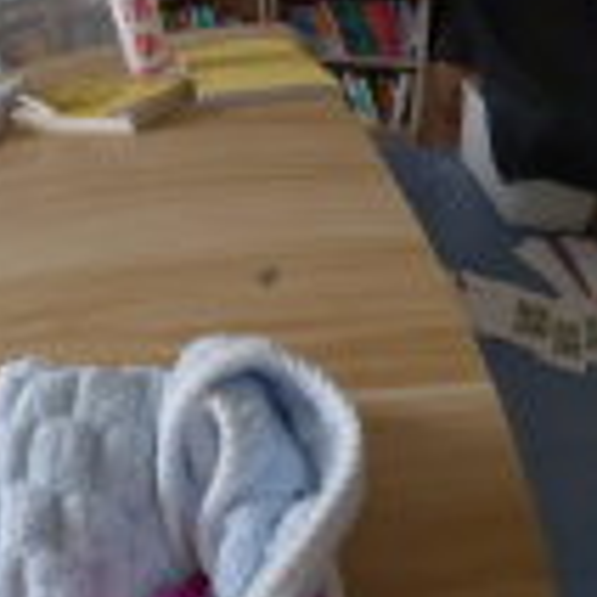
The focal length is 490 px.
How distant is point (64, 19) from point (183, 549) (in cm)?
158.0

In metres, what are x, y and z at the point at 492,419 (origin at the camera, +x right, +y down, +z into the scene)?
(0.116, 0.065, 0.267)

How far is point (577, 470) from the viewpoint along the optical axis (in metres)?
1.02

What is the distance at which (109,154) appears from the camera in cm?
49.8

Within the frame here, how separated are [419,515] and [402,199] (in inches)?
11.12

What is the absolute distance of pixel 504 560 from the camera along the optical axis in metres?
0.20

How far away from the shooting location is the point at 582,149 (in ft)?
4.56

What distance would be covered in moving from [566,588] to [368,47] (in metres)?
1.99

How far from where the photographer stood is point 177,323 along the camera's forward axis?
1.030ft

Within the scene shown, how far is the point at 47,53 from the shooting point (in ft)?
4.02

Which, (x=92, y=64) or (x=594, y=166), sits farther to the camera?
(x=594, y=166)

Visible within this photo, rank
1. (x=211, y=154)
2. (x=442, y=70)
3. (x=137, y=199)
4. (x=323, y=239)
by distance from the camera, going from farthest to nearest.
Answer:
(x=442, y=70)
(x=211, y=154)
(x=137, y=199)
(x=323, y=239)

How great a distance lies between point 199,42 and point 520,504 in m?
0.87

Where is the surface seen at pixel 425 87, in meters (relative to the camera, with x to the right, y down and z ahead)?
(0.570, -0.933, 1.958)

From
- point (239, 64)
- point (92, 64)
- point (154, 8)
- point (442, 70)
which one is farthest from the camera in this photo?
point (442, 70)

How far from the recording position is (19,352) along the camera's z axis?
0.969ft

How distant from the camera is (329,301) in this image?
0.33 metres

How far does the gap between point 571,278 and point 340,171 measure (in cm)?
137.5

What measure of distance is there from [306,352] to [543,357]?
3.893ft

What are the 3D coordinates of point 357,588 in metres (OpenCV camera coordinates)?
(0.031, 0.130, 0.196)

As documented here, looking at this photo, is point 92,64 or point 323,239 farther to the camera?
point 92,64

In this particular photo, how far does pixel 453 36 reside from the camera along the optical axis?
1.71 m

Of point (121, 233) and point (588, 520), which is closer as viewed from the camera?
point (121, 233)
